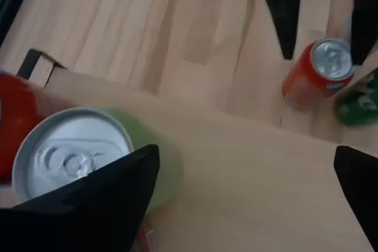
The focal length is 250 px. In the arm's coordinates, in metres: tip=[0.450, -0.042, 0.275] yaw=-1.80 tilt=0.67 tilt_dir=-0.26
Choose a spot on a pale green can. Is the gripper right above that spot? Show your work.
Pale green can: pixel (68, 156)
Going straight down, the gripper lands at: (235, 179)
Offset right in the picture ≈ -0.082 m
Offset up in the picture ≈ 0.000 m
Picture right, in the arm's axes = (cos(yaw), sin(yaw)) = (cos(-1.80), sin(-1.80)) = (-0.227, -0.974)
Picture up, in the arm's axes = (-sin(yaw), cos(yaw)) = (0.974, -0.227)
Move = offset right × picture right + offset up × picture up = -0.082 × (-0.227, -0.974) + 0.000 × (0.974, -0.227) = (0.019, 0.080) m
New position = tip + move = (0.450, -0.042) + (0.019, 0.080) = (0.469, 0.038) m
Length of the move = √(0.019² + 0.080²) = 0.082 m
Lined up (within 0.02 m)? 0.082 ≥ 0.02, so no
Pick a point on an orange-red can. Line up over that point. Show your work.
Orange-red can: pixel (322, 69)
Going straight down, the gripper lands at: (235, 179)
Offset right in the picture ≈ 0.099 m
Offset up in the picture ≈ 0.120 m
Picture right, in the arm's axes = (cos(yaw), sin(yaw)) = (cos(-1.80), sin(-1.80)) = (-0.227, -0.974)
Picture up, in the arm's axes = (-sin(yaw), cos(yaw)) = (0.974, -0.227)
Move = offset right × picture right + offset up × picture up = 0.099 × (-0.227, -0.974) + 0.120 × (0.974, -0.227) = (0.094, -0.124) m
New position = tip + move = (0.450, -0.042) + (0.094, -0.124) = (0.544, -0.166) m
Length of the move = √(0.094² + (-0.124)²) = 0.156 m
Lined up before the move (within 0.02 m)? 0.156 ≥ 0.02, so no
